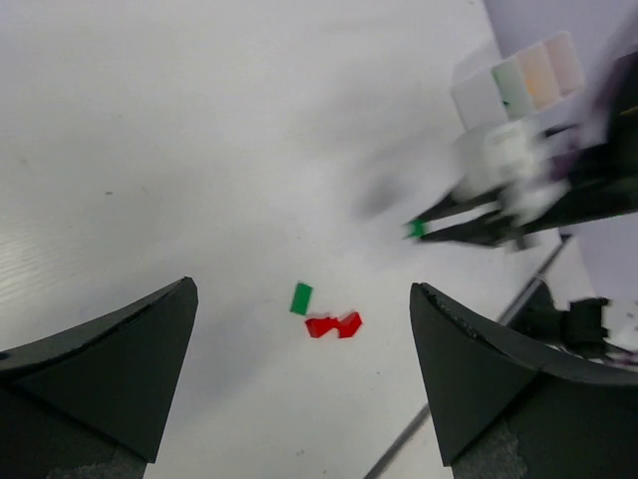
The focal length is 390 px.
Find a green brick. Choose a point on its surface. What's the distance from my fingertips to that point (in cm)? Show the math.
Where the fingertips would meet: at (302, 288), depth ≈ 14.9 cm
Green brick: at (300, 304), depth ≈ 41.4 cm
Forward = object depth − fingertip depth = 41.4 − 14.9 = 26.5 cm
Right of the fingertips ≈ -1.2 cm
Down from the fingertips ≈ 4.9 cm
Straight-line distance = √(forward² + right² + down²) = √(26.5² + (-1.2)² + 4.9²) = 27.0 cm
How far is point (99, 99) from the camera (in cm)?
32.3
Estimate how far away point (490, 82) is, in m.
0.582
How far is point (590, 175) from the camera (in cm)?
28.1
